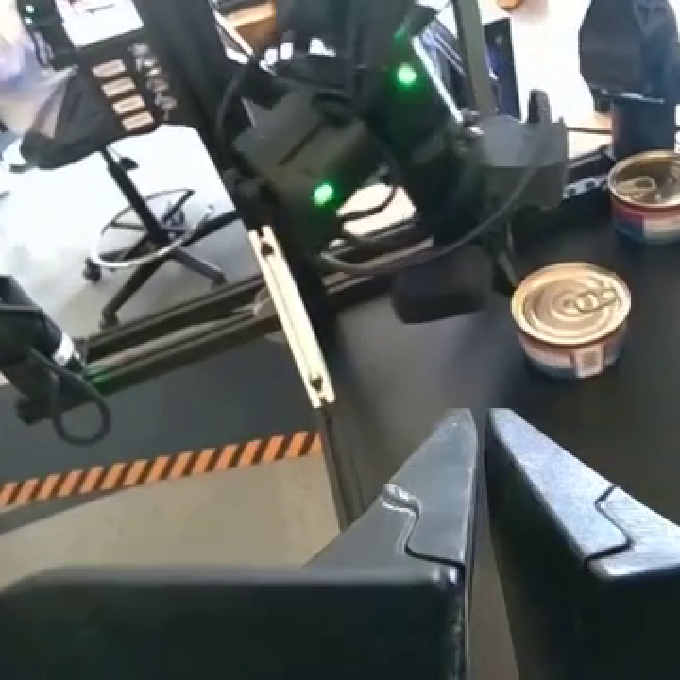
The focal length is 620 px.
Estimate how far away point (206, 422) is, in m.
1.689
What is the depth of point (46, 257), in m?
2.410
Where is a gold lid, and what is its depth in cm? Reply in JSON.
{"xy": [658, 178], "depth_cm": 55.5}
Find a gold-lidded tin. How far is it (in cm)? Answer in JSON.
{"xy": [571, 303], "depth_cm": 45.8}
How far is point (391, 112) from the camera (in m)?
0.356
